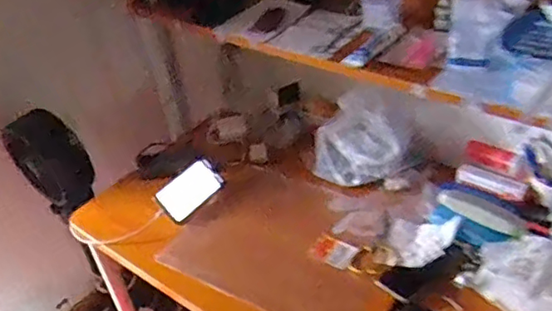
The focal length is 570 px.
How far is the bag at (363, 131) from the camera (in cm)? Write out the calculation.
Opposite edges: (314, 137), (413, 137)
True span across the view ≈ 20.9 cm
Apparent span = 413 - 314 = 99 px
Depth = focal length * true span / apparent span = 570 * 20.9 / 99 = 120.3 cm
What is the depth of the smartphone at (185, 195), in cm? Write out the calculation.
Opposite edges: (164, 211), (214, 168)
True span across the view ≈ 14.7 cm
Apparent span = sqrt((214 - 164)^2 + (211 - 168)^2) = 66 px
Depth = focal length * true span / apparent span = 570 * 14.7 / 66 = 127.0 cm
